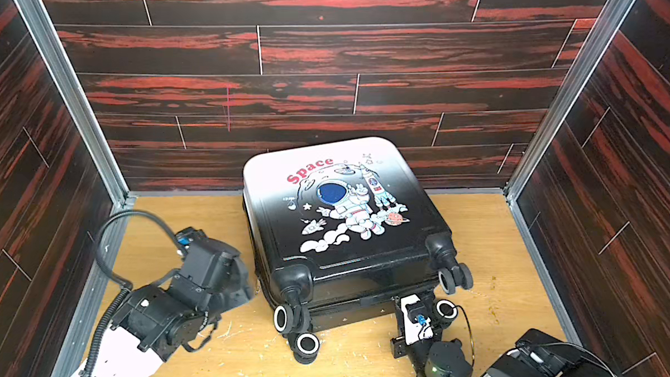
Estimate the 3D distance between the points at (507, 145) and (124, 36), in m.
1.010
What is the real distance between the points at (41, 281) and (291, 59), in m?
0.739
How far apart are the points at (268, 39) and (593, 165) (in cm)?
77.7
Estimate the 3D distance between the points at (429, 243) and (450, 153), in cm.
45.4
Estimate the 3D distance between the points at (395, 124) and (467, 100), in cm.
17.9
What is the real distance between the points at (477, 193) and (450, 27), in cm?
52.8
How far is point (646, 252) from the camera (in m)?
0.777
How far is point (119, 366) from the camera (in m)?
0.443
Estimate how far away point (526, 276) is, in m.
1.050
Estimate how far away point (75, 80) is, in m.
0.972
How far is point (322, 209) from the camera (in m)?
0.876
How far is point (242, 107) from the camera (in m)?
1.018
